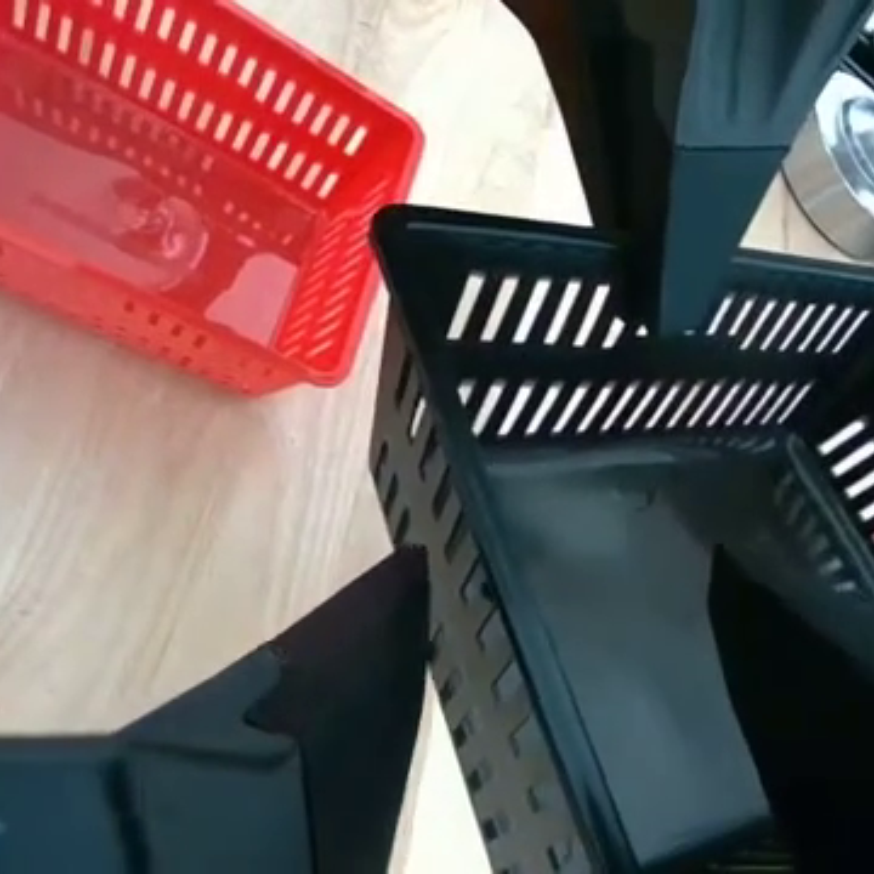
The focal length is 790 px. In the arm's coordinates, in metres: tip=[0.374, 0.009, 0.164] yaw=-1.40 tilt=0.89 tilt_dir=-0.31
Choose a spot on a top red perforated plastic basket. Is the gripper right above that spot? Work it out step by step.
Top red perforated plastic basket: pixel (110, 149)
Going straight down, the gripper lands at: (250, 693)
Error right in the image ≈ -0.074 m
Error up in the image ≈ 0.177 m
Image right, in the arm's axes = (cos(yaw), sin(yaw)) = (cos(-1.40), sin(-1.40)) = (0.170, -0.985)
Image up, in the arm's axes = (-sin(yaw), cos(yaw)) = (0.985, 0.170)
Move = error right · image right + error up · image up = -0.074 · (0.170, -0.985) + 0.177 · (0.985, 0.170) = (0.162, 0.103) m
Goal = tip + move = (0.374, 0.009) + (0.162, 0.103) = (0.536, 0.112) m
Distance to move = √(0.162² + 0.103²) = 0.192 m
Lined up (within 0.02 m)? 0.192 ≥ 0.02, so no
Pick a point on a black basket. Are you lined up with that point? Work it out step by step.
Black basket: pixel (816, 433)
Going straight down, the gripper lands at: (250, 693)
Error right in the image ≈ 0.115 m
Error up in the image ≈ 0.063 m
Image right, in the arm's axes = (cos(yaw), sin(yaw)) = (cos(-1.40), sin(-1.40)) = (0.170, -0.985)
Image up, in the arm's axes = (-sin(yaw), cos(yaw)) = (0.985, 0.170)
Move = error right · image right + error up · image up = 0.115 · (0.170, -0.985) + 0.063 · (0.985, 0.170) = (0.082, -0.103) m
Goal = tip + move = (0.374, 0.009) + (0.082, -0.103) = (0.456, -0.094) m
Distance to move = √(0.082² + (-0.103)²) = 0.132 m
Lined up (within 0.02 m)? 0.132 ≥ 0.02, so no
